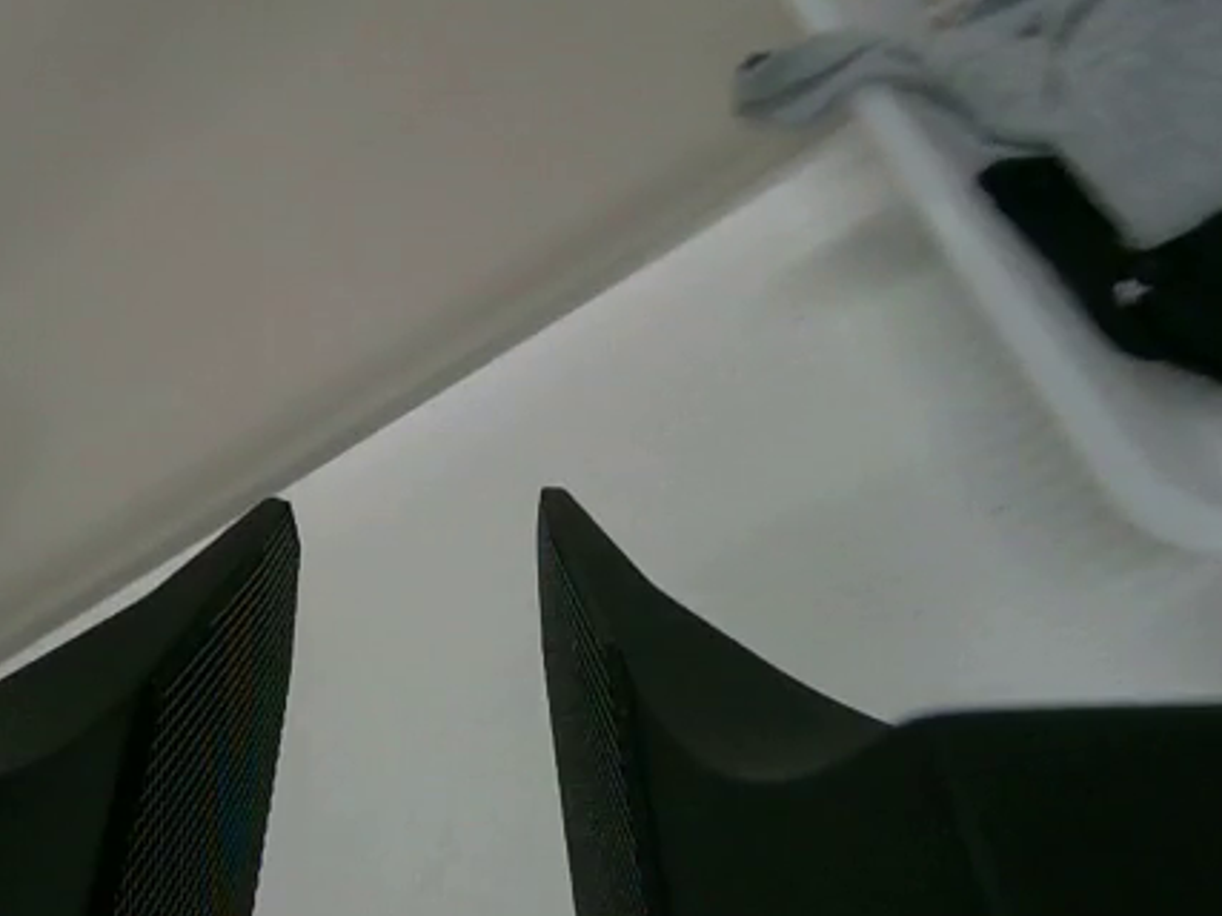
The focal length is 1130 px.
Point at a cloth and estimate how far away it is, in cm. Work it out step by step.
Location: (1186, 304)
Opposite edges: (1150, 358), (1191, 230)
Size in pixels = sqrt((1191 - 1150)^2 + (358 - 230)^2) = 134 px
Physical size ≈ 4.6 cm
Distance from the camera = focal length * physical size / size in pixels = 1130 * 4.6 / 134 = 38.8 cm
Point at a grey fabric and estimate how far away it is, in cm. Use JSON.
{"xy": [1163, 61], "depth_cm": 37.8}
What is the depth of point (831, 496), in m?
0.474
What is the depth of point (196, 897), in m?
0.090
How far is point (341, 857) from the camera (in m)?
0.537
